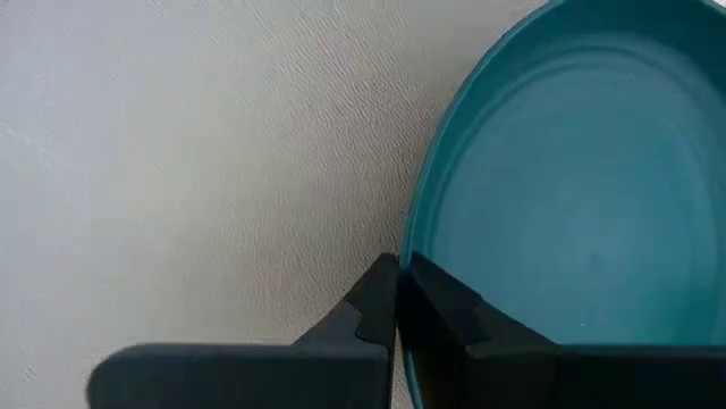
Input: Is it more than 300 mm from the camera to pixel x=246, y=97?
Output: No.
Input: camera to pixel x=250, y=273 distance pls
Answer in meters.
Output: Roughly 0.137 m.
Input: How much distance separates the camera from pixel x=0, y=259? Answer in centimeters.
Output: Roughly 12.0 cm.
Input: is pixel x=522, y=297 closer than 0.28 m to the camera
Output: Yes.
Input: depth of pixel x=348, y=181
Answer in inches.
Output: Roughly 5.8 in.
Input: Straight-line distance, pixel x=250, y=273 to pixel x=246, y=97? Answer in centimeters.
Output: Roughly 6.7 cm.
